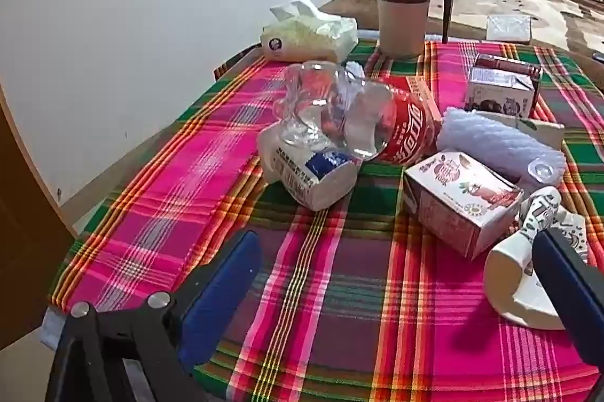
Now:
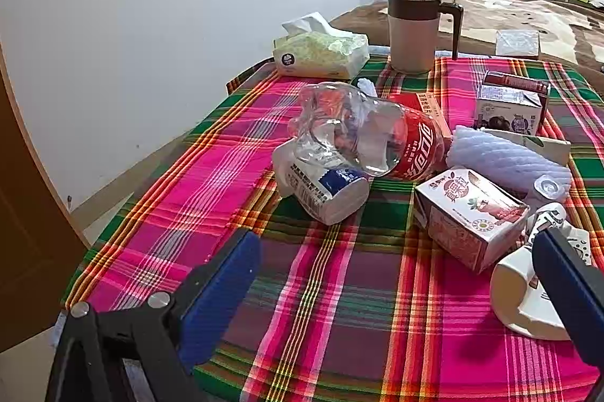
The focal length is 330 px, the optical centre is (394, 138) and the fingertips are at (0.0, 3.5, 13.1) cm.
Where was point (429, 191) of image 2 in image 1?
[419, 174]
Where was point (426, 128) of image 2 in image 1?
[415, 110]
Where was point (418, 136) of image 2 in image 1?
[407, 118]
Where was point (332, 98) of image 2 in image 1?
[319, 78]
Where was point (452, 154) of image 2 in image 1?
[442, 137]
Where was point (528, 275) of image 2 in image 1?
[523, 261]
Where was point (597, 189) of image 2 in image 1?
[591, 174]
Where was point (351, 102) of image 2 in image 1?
[338, 83]
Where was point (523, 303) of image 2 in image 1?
[518, 291]
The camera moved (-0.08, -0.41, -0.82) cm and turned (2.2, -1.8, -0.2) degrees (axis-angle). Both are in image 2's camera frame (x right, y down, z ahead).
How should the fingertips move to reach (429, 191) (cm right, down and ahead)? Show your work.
In image 1: (419, 174)
Lens distortion: small
With the camera's turn undone = (419, 174) rotated by (-2.2, 1.8, 0.2) degrees = (429, 187)
Parallax in y = 187 - 191 = -4 px, too small to triangulate
Estimated depth ~ 23.3 cm
Right of the camera = (x - centre x) * depth / focal length = (429 - 394) * 23.3 / 330 = 2.5 cm
Down from the camera = (y - centre y) * depth / focal length = (191 - 138) * 23.3 / 330 = 3.7 cm
From the fingertips = (right, down, depth) - fingertips = (2.5, 3.7, 23.3) - (0.0, 3.5, 13.1) = (2.5, 0.2, 10.2) cm
If I closed now, would that point be between the fingertips? no
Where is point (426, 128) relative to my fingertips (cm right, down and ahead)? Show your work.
In image 1: (415, 110)
Lens distortion: small
With the camera's turn undone = (415, 110) rotated by (-2.2, 1.8, 0.2) degrees = (425, 123)
Parallax in y = 123 - 128 = -5 px, too small to triangulate
Estimated depth ~ 24.9 cm
Right of the camera = (x - centre x) * depth / focal length = (426 - 394) * 24.9 / 330 = 2.4 cm
Down from the camera = (y - centre y) * depth / focal length = (128 - 138) * 24.9 / 330 = -0.8 cm
From the fingertips = (right, down, depth) - fingertips = (2.4, -0.8, 24.9) - (0.0, 3.5, 13.1) = (2.4, -4.3, 11.8) cm
If I closed now, would that point be between the fingertips? no
